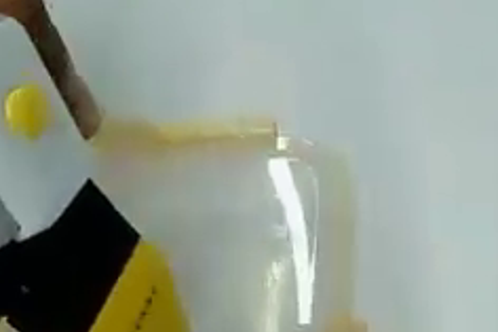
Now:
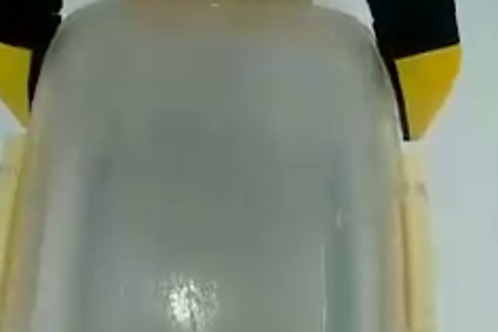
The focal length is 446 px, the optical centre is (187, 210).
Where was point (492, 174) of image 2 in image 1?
out of view
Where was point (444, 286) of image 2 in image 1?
[470, 18]
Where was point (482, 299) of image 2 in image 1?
out of view
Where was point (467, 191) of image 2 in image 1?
out of view
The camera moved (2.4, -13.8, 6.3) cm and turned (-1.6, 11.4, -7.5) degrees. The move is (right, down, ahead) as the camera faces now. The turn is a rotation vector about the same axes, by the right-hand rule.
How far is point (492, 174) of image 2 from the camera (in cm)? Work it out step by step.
Same point in image 1: out of view, so can't triangulate
Estimated depth: about 19.4 cm
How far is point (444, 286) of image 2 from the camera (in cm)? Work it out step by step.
Same point in image 1: (470, 18)
Lens distortion: too large to triangulate
Estimated depth: about 17.8 cm
